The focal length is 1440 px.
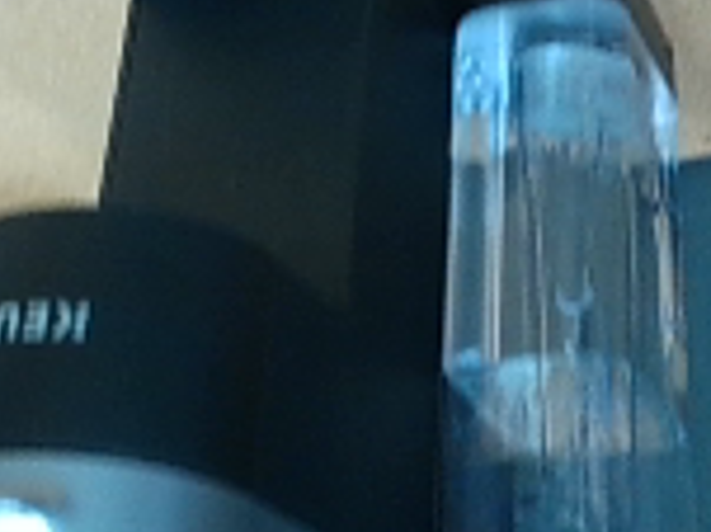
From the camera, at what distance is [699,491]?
72.2 centimetres

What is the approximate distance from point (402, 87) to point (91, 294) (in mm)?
198

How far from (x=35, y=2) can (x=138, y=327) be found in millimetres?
318

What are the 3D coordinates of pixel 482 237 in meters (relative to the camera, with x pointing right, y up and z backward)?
(0.052, 0.012, -0.594)

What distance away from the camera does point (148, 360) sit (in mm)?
424

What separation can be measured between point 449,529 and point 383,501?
40 millimetres

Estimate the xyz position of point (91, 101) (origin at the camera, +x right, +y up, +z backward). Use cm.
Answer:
(-14.3, 8.9, -77.6)

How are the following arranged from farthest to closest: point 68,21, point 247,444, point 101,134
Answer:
point 101,134 → point 68,21 → point 247,444

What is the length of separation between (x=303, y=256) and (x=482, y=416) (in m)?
0.096

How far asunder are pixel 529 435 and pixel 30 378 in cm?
20.6

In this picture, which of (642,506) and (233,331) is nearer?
(233,331)

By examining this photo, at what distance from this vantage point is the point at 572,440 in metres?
0.543

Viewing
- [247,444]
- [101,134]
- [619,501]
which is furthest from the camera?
[101,134]

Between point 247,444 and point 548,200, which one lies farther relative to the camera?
point 548,200

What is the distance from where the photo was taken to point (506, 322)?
57.3 cm

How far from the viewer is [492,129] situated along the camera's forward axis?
2.019 ft

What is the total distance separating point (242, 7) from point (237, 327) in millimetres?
194

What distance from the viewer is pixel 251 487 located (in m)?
0.436

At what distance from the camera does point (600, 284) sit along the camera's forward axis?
1.874 ft

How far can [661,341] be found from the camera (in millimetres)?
591

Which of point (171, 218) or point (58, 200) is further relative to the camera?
point (58, 200)

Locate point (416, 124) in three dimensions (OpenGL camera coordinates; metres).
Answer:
(0.025, 0.058, -0.586)

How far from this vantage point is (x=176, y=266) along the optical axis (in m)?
0.437
